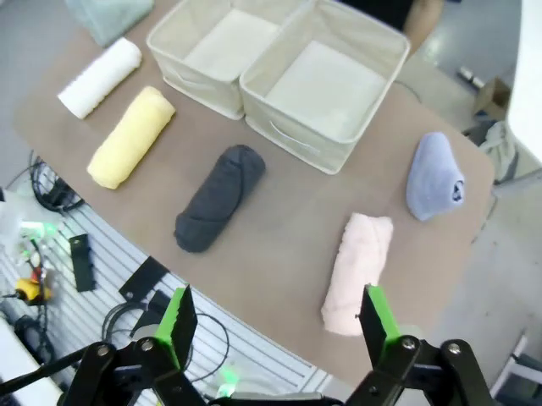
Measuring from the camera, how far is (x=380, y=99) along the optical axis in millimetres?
459

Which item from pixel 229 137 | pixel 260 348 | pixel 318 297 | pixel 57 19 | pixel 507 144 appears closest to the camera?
pixel 318 297

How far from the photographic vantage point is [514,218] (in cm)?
147.6

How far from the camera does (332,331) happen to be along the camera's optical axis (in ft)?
1.631

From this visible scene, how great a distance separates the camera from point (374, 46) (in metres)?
0.546

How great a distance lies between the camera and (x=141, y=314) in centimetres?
67.5

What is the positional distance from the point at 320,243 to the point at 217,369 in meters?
0.397

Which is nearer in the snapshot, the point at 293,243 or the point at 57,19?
the point at 293,243

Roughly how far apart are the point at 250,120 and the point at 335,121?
0.173 m

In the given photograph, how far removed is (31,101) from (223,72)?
0.569 meters

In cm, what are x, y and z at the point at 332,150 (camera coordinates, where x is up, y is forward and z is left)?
(9.8, 48.8, -9.9)

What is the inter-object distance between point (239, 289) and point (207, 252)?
0.091 metres

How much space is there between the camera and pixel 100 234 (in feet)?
2.380

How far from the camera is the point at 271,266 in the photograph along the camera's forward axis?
56.2cm

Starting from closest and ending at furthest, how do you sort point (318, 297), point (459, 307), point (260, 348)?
1. point (318, 297)
2. point (260, 348)
3. point (459, 307)

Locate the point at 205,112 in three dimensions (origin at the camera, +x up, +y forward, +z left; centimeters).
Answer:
(20.5, 61.4, 13.8)

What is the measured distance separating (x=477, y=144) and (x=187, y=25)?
4.048ft

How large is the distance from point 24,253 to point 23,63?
2.077 metres

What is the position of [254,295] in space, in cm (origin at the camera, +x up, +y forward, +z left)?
(-15.6, 55.3, 3.1)

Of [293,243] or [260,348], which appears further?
[260,348]

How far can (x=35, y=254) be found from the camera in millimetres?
671

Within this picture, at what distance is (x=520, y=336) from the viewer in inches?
53.23

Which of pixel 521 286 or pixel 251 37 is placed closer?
pixel 251 37
